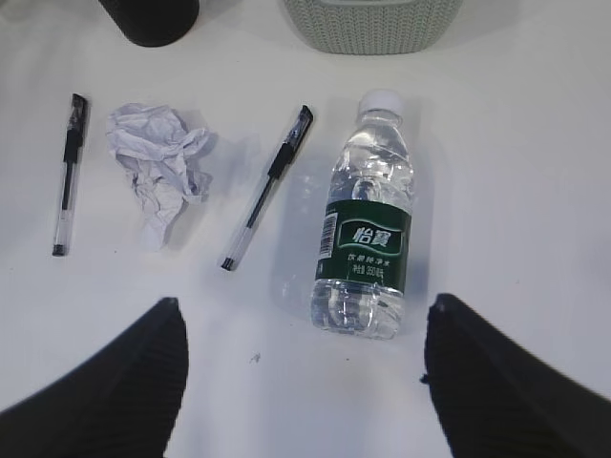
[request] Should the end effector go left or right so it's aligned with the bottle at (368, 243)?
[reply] Right.
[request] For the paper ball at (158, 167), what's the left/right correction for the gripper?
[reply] 0.104 m left.
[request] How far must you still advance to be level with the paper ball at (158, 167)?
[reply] About 0.238 m.
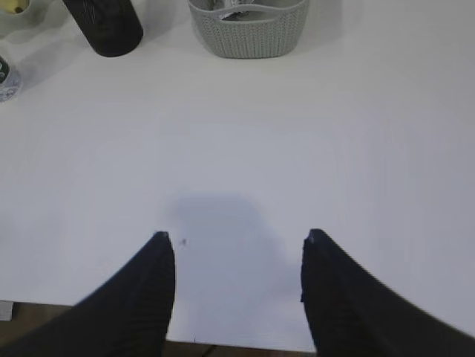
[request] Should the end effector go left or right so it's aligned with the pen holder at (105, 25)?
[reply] Left.
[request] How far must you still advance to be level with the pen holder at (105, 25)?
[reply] About 0.417 m.
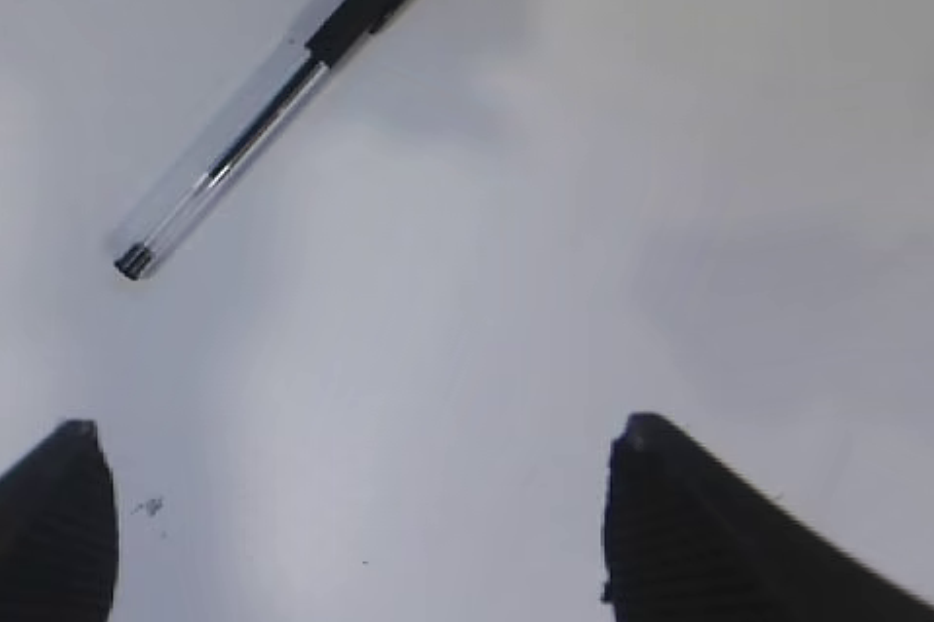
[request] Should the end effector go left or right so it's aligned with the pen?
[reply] Left.
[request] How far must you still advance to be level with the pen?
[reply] About 0.169 m.
